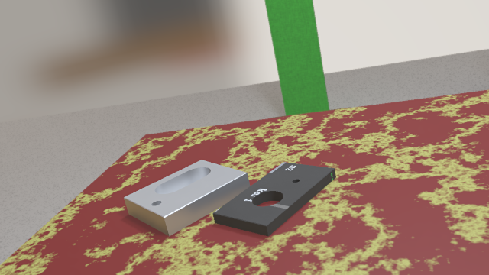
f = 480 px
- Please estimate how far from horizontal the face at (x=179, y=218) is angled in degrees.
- 90 deg
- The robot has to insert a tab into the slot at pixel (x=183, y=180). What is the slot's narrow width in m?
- 0.029 m
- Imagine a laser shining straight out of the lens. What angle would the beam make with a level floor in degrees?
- 19 deg
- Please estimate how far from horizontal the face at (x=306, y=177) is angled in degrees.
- 0 deg
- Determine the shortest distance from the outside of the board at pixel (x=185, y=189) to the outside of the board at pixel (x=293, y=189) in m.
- 0.008 m
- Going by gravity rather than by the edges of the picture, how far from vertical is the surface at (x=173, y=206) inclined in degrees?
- 89 deg
